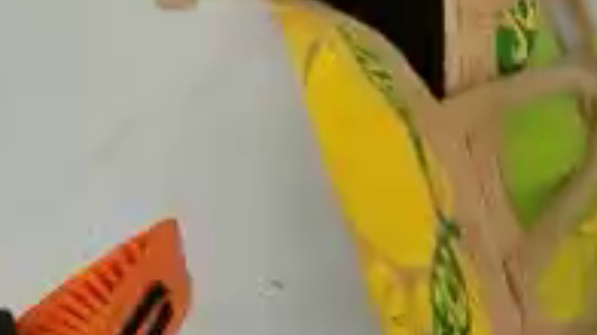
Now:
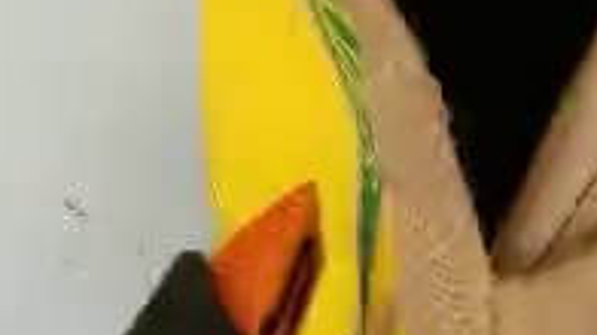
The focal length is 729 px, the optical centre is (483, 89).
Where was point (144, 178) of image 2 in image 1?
[312, 251]
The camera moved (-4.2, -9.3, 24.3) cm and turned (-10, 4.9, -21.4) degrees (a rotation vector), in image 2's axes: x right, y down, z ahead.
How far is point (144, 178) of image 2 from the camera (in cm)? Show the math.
Same point in image 1: (312, 251)
Lens distortion: small
With the camera's turn undone = (312, 251) rotated by (10, -4.9, 21.4) degrees = (224, 41)
Shift in y = 41 − 178 = -137 px
Pixels from centre = 41 − 89 = -48 px
Depth = (focal length × move down − pixels from centre × move ahead) / shift = (729 × (-9.3) − (-48) × 24.3) / (-137) = (-6779.7 − (-1166.4)) / (-137) = -5613.3 / (-137) = 41.0 cm
